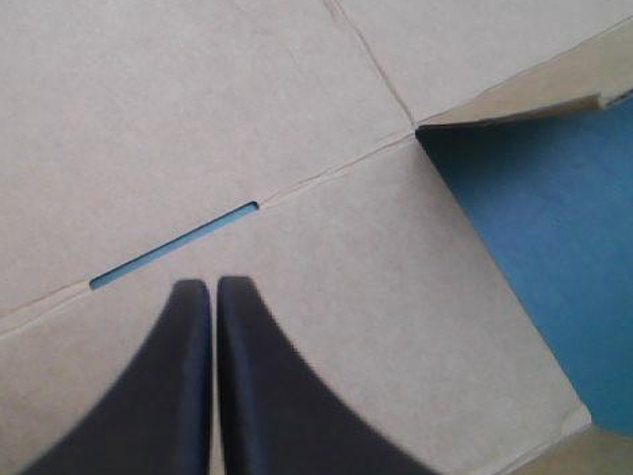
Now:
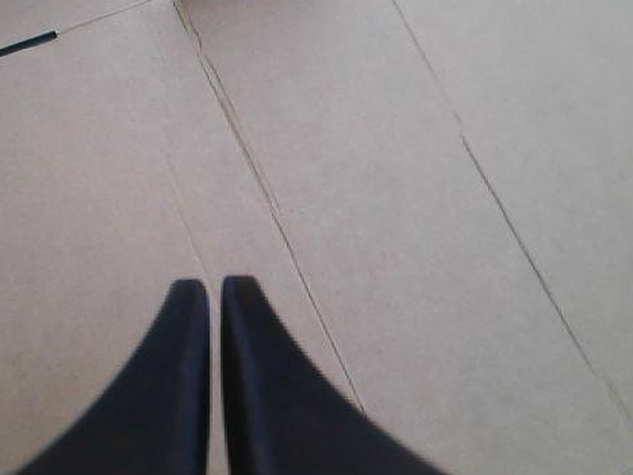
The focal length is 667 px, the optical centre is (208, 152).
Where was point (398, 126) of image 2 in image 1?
out of view
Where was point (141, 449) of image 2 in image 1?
on the gripper
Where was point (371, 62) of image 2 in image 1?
out of view
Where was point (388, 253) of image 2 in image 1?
out of view
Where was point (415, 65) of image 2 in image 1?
out of view
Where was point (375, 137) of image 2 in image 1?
out of view
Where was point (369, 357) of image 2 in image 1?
out of view
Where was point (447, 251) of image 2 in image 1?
out of view
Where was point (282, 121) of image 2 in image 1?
out of view
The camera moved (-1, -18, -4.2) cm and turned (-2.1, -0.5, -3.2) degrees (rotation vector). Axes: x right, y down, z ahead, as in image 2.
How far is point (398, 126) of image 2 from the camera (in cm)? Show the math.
In image 1: out of view, so can't triangulate
Estimated depth ≈ 33.3 cm
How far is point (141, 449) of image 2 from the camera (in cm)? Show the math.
In image 1: it moves with the camera, so can't triangulate
Estimated depth ≈ 6.8 cm
